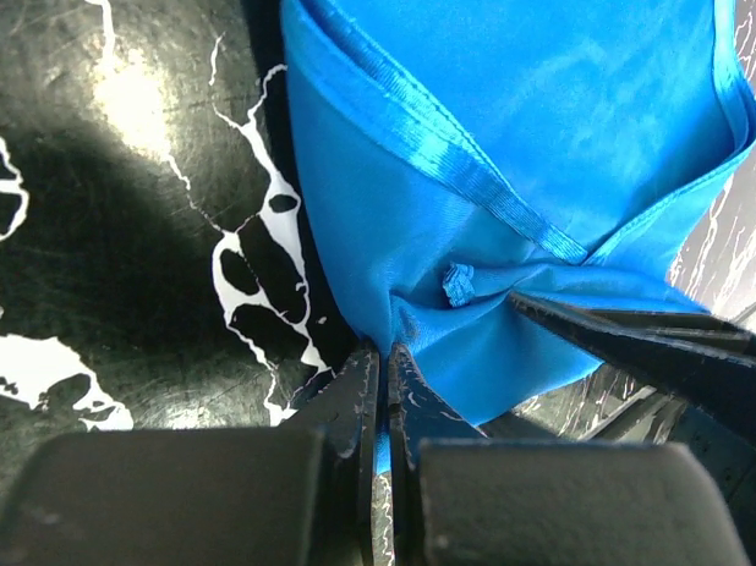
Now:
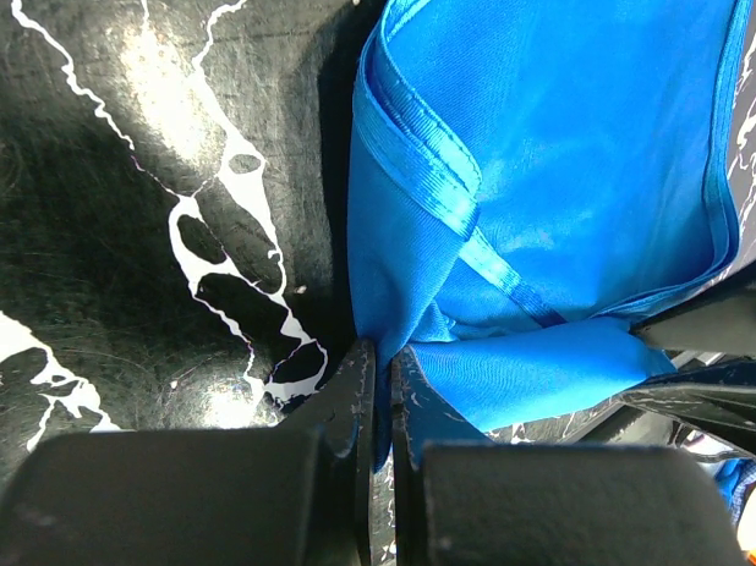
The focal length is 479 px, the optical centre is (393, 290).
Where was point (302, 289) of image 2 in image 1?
[323, 319]
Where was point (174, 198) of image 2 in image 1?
[219, 234]
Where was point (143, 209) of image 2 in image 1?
[191, 244]
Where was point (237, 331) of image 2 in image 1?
[263, 359]
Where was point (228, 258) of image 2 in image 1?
[261, 290]
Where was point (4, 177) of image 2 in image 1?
[76, 213]
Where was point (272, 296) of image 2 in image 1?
[296, 326]
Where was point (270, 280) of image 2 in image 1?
[296, 311]
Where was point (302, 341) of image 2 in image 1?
[319, 369]
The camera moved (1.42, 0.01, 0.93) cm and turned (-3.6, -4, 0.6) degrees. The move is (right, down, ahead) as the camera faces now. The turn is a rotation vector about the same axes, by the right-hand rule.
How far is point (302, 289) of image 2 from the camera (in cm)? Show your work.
In image 1: (323, 319)
Lens distortion: small
With the camera's turn undone = (323, 319) rotated by (3.6, 4, -0.6) degrees = (357, 289)
Disparity in x = 357 - 302 = 55 px
Pixels from centre = 357 - 393 = -36 px
Depth = (focal length · move right - pixels from centre · move ahead) / disparity = (479 · 1.42 - (-36) · 0.93) / 55 = (680.18 - (-33.48)) / 55 = 713.66 / 55 = 13.0 cm
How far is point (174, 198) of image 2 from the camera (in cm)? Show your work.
In image 1: (219, 234)
Lens distortion: small
With the camera's turn undone = (219, 234) rotated by (3.6, 4, -0.6) degrees = (254, 206)
Disparity in x = 254 - 174 = 80 px
Pixels from centre = 254 - 393 = -139 px
Depth = (focal length · move right - pixels from centre · move ahead) / disparity = (479 · 1.42 - (-139) · 0.93) / 80 = (680.18 - (-129.27)) / 80 = 809.45 / 80 = 10.1 cm
